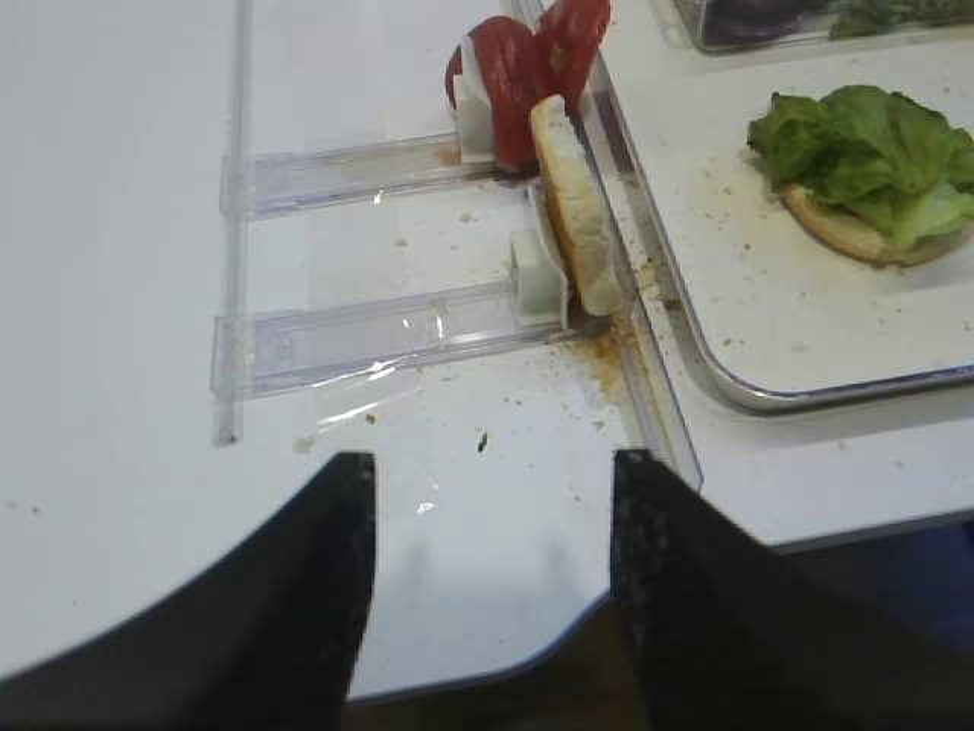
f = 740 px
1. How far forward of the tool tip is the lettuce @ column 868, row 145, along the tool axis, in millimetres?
Looks like 252 mm.
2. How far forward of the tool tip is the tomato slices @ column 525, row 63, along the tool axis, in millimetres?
Looks like 305 mm.
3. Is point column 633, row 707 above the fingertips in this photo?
No.
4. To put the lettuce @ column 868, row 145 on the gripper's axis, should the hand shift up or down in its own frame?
Go up.
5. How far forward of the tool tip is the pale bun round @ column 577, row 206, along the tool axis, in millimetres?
Looks like 214 mm.
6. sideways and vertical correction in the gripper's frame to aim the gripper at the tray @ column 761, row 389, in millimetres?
Move the gripper 120 mm to the right and 72 mm down.
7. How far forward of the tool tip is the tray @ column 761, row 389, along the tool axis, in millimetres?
Looks like 191 mm.
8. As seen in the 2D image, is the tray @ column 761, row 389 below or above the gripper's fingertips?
In the 2D image, the tray @ column 761, row 389 is above the gripper's fingertips.
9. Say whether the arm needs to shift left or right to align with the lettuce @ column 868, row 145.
Right, no doubt.
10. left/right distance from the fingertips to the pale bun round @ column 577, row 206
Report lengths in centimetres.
3.9 cm to the right or so.
